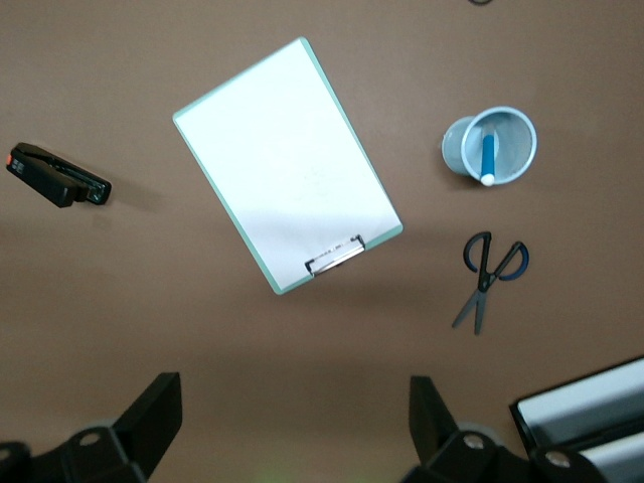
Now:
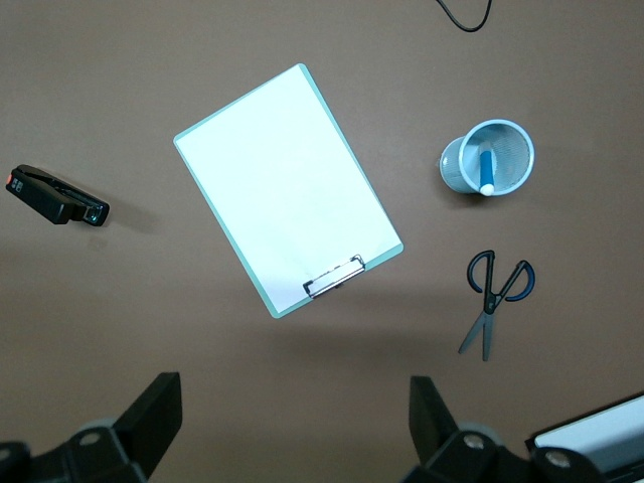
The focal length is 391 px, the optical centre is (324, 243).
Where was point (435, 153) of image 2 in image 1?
[437, 134]
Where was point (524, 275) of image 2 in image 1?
[519, 255]
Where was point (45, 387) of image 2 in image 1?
[61, 356]
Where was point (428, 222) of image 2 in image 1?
[427, 203]
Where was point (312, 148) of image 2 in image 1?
[314, 127]
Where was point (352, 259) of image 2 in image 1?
[353, 239]
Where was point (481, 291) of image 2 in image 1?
[476, 270]
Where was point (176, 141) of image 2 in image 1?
[175, 119]
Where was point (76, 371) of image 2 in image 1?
[89, 342]
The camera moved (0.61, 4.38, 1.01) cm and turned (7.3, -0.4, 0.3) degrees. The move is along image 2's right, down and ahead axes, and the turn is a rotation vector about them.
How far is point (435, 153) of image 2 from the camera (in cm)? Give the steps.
In image 1: (437, 134)
Lens distortion: small
Corrected for the turn = (437, 134) rotated by (-7.3, 0.4, -0.3) degrees = (436, 185)
Parallax in y = 185 − 153 = 32 px
Pixels from centre = 185 − 243 = -58 px
Depth = (focal length × move down − pixels from centre × move ahead) / parallax = (391 × 4.38 − (-58) × 1.01) / 32 = (1712.58 − (-58.58)) / 32 = 1771.16 / 32 = 55.3 cm
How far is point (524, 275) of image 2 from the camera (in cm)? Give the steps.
In image 1: (519, 255)
Lens distortion: small
Corrected for the turn = (519, 255) rotated by (-7.3, 0.4, -0.3) degrees = (525, 304)
Parallax in y = 304 − 275 = 29 px
Pixels from centre = 304 − 243 = 61 px
Depth = (focal length × move down − pixels from centre × move ahead) / parallax = (391 × 4.38 − 61 × 1.01) / 29 = (1712.58 − 61.61) / 29 = 1650.97 / 29 = 56.9 cm
